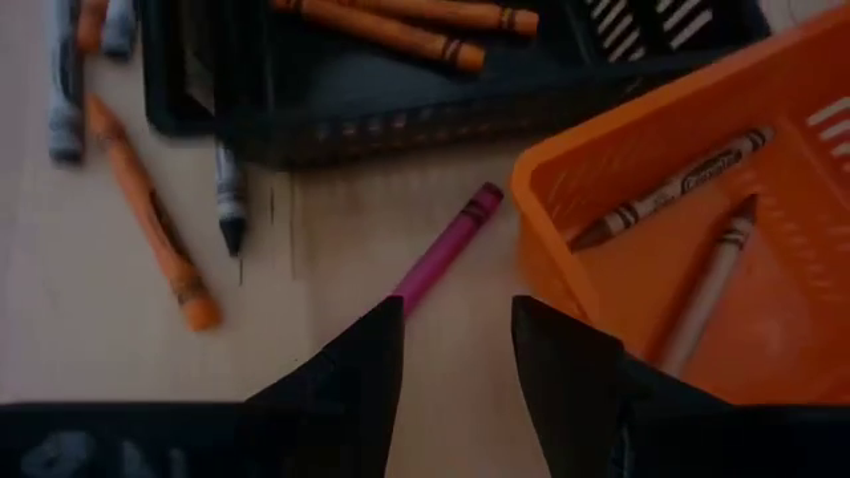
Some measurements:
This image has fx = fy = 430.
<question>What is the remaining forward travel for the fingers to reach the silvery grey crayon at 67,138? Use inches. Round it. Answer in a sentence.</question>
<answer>In the pointing direction, the distance still to close between the jaws and the silvery grey crayon at 67,138 is 2 in.</answer>
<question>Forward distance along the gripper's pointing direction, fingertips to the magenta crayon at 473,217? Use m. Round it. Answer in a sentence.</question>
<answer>Ignoring sideways offset, the magenta crayon at 473,217 is ahead of the fingertips along the gripper's axis by 0.04 m.</answer>
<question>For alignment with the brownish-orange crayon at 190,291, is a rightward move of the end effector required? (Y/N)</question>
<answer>N</answer>
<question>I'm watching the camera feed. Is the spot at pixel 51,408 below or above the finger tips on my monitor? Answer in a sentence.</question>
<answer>In the picture, the spot at pixel 51,408 is below the finger tips.</answer>
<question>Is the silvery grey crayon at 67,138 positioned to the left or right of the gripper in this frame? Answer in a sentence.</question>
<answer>With the gripper as reference, the silvery grey crayon at 67,138 sits to the left.</answer>
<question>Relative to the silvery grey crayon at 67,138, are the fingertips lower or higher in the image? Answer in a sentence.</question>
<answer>In the image, the fingertips appear lower than the silvery grey crayon at 67,138.</answer>
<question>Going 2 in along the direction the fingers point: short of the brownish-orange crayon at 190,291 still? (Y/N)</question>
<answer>N</answer>
